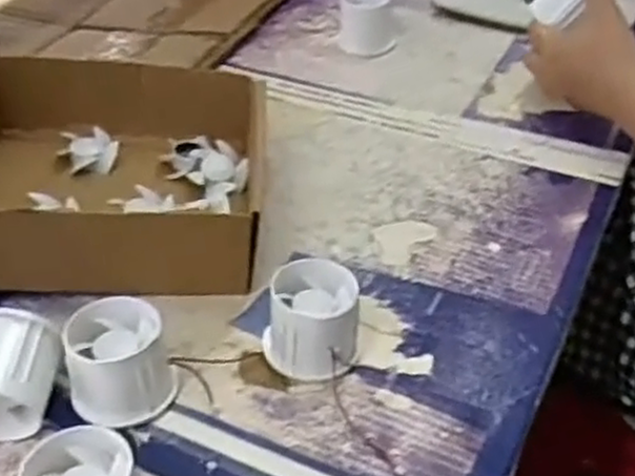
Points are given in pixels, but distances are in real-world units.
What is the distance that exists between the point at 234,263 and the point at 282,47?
1.141ft

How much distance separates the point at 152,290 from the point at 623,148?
1.284 feet

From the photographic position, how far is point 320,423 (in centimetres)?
43.6

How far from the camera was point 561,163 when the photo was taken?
2.051ft

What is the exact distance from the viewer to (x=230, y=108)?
0.637 m

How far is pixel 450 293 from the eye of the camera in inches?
20.43

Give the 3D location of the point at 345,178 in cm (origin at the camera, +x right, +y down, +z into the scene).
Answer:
(2.2, -4.7, 62.3)

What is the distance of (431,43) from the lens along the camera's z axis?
0.799 meters

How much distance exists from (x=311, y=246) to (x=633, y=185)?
1.092 ft

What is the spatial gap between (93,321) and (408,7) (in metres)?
0.542

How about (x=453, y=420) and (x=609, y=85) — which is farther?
(x=609, y=85)

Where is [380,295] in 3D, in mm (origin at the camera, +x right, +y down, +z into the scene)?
(42, 39, 520)

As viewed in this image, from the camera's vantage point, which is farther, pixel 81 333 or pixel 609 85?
pixel 609 85

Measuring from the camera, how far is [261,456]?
421 millimetres

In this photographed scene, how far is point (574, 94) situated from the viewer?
0.637 metres

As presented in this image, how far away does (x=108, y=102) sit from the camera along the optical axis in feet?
2.084

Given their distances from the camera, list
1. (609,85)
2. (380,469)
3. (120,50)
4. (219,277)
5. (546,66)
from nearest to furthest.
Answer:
(380,469)
(219,277)
(609,85)
(546,66)
(120,50)

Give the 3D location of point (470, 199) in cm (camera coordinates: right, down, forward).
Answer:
(11.7, -3.0, 59.6)

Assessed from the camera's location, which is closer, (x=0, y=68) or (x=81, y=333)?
(x=81, y=333)

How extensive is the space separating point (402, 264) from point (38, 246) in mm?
235

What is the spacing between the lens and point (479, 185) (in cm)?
61.0

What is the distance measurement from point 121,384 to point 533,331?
247 mm

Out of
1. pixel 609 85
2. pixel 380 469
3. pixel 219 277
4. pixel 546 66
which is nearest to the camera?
pixel 380 469
